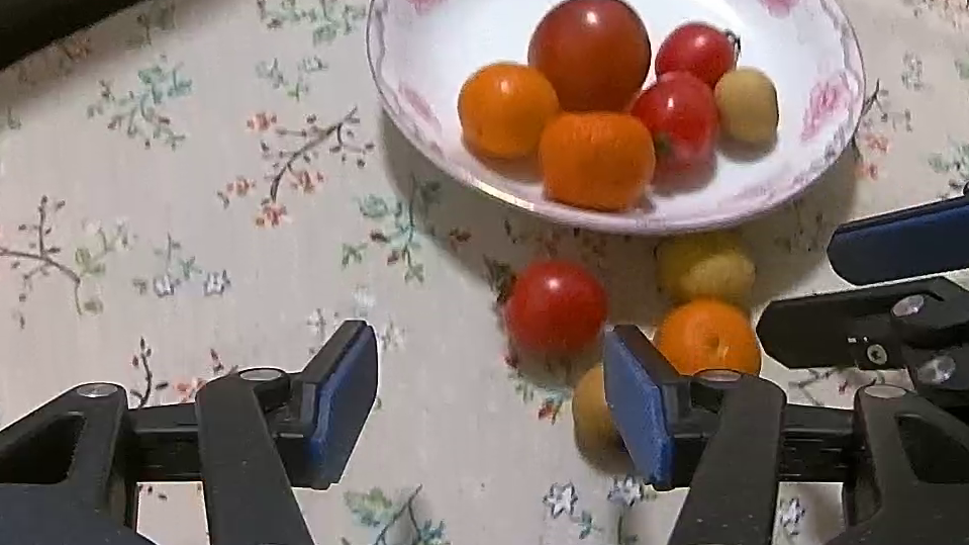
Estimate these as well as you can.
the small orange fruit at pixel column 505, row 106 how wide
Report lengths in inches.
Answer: 1.3 inches
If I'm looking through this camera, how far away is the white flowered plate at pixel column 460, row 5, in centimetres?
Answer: 30.0 centimetres
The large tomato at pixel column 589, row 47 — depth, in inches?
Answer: 9.7 inches
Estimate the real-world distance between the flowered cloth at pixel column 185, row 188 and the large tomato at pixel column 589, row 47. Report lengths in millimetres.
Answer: 152 millimetres
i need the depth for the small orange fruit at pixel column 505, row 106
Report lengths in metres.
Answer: 0.236 metres
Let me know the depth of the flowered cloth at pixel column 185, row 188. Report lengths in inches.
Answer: 10.2 inches
